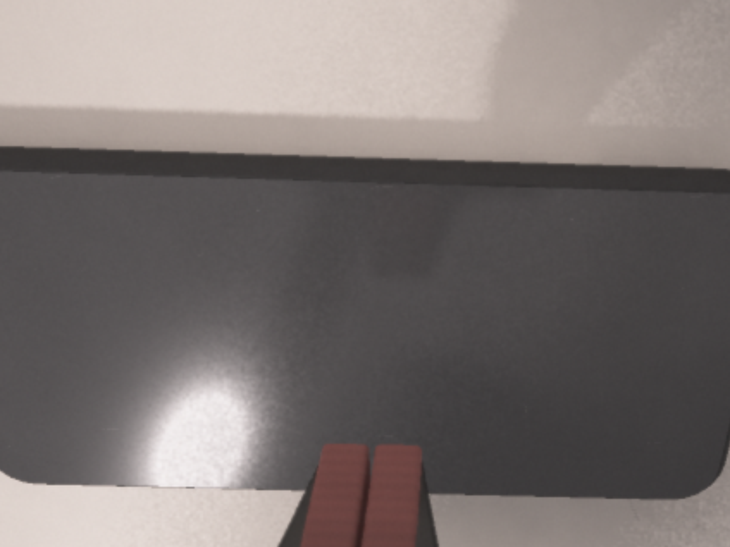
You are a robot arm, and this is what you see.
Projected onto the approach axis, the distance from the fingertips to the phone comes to 3.4 centimeters.
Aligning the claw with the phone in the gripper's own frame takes 0.8 centimeters to the left and 0.6 centimeters up.
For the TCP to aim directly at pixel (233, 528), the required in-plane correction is 3.9 centimeters to the left and 5.7 centimeters down.
